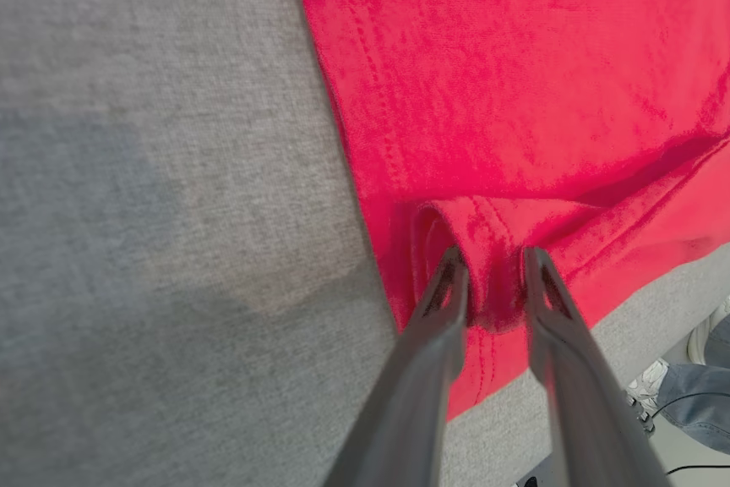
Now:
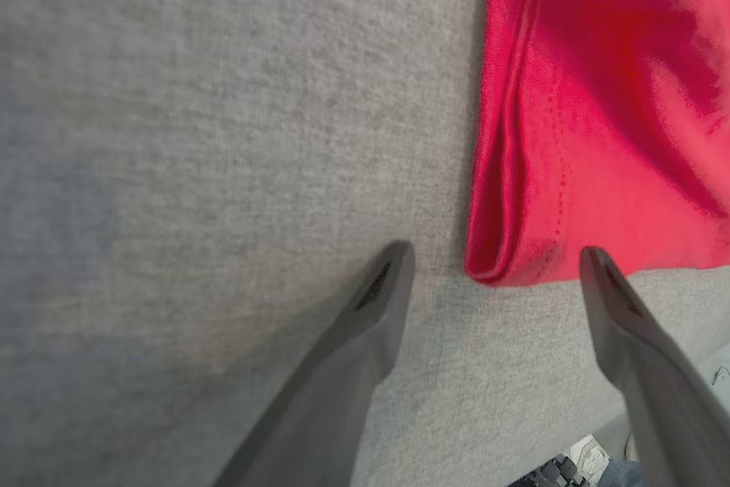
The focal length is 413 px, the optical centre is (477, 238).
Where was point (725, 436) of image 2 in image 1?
on the gripper
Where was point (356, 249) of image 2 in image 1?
[327, 439]
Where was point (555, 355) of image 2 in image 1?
[529, 403]
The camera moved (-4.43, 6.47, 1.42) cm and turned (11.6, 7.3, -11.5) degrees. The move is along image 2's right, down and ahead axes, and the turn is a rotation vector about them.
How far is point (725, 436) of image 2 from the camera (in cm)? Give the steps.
Match in image 1: it moves with the camera, so can't triangulate
Depth ≈ 6.0 cm
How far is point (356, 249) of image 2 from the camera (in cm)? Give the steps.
Match in image 1: (327, 439)
Lens distortion: small
With the camera's turn undone = (327, 439) rotated by (-11.6, -7.3, 11.5) degrees = (184, 525)
Parallax in y = 525 − 249 = 276 px
Pixels from centre = 525 − 238 = 287 px
Depth = (focal length × move down − pixels from centre × move ahead) / parallax = (413 × 6.47 − 287 × 1.42) / 276 = (2672.11 − 407.54) / 276 = 2264.57 / 276 = 8.2 cm
